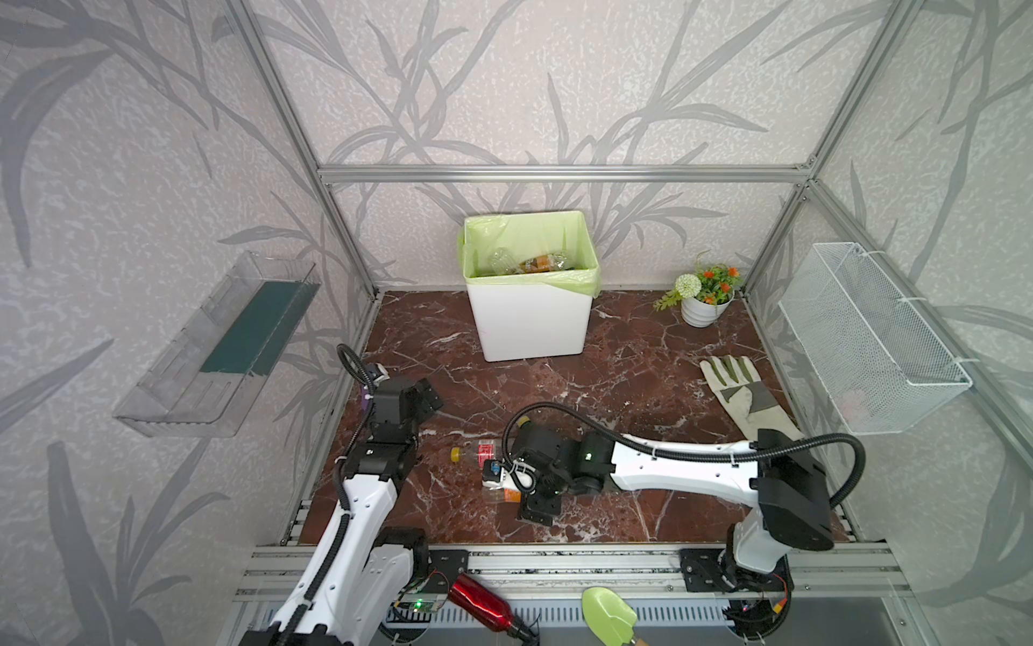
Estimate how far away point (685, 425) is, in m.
0.95
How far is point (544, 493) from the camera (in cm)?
66.4
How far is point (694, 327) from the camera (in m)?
1.14
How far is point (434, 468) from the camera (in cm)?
88.2
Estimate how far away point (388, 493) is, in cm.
53.6
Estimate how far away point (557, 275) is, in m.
0.83
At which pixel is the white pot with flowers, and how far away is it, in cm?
(701, 295), 104.7 cm
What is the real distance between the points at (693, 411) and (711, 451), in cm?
52.1
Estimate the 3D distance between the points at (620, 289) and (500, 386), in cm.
50.2
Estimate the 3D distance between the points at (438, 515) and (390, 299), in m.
0.67
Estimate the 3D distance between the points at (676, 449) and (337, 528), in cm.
42.9
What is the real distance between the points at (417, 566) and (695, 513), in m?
0.55
